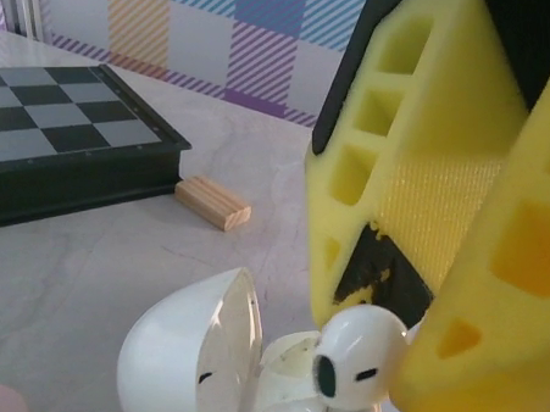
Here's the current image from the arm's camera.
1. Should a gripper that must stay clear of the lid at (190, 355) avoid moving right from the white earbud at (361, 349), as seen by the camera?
no
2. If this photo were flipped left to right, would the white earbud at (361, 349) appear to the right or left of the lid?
left
